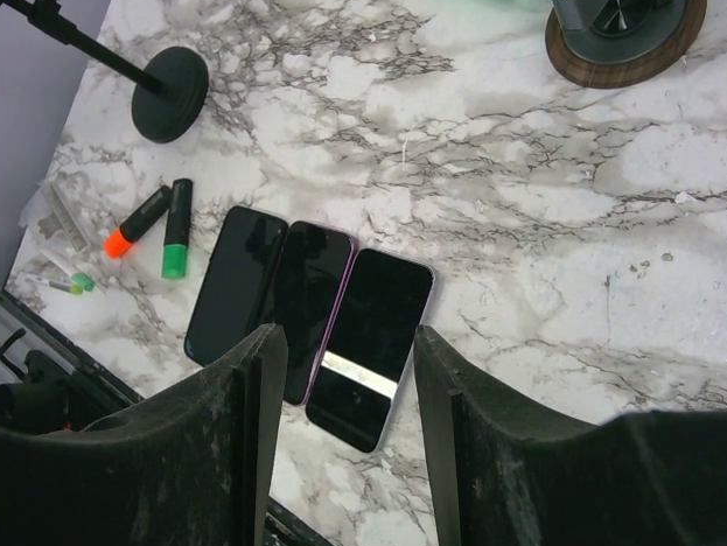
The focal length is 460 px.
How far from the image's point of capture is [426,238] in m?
0.348

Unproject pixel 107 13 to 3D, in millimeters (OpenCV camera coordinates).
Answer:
(-355, -361, 632)

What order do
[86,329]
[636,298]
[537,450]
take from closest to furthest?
1. [537,450]
2. [636,298]
3. [86,329]

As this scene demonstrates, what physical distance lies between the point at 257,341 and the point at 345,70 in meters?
0.352

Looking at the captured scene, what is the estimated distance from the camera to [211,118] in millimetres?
489

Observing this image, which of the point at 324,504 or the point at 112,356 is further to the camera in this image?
the point at 112,356

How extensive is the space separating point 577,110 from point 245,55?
13.42 inches

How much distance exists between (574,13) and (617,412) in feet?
0.776

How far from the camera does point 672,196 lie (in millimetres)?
275

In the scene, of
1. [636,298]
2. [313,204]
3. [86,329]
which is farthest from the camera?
[86,329]

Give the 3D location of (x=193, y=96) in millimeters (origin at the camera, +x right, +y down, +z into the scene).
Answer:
(-183, -190, 490)

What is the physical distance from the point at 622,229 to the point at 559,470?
0.285 m

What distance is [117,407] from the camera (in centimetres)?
47.5

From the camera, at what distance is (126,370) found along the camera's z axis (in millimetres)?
485

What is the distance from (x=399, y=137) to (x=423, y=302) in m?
0.140

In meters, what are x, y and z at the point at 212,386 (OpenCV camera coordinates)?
(-0.030, 0.023, 0.092)

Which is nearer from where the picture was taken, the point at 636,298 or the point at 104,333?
the point at 636,298

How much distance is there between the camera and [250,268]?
16.15 inches

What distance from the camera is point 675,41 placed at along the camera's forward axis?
283 mm

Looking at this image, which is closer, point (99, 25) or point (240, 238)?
point (240, 238)

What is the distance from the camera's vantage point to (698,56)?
282mm

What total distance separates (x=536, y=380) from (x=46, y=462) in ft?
0.959

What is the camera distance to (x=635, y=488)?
0.104ft
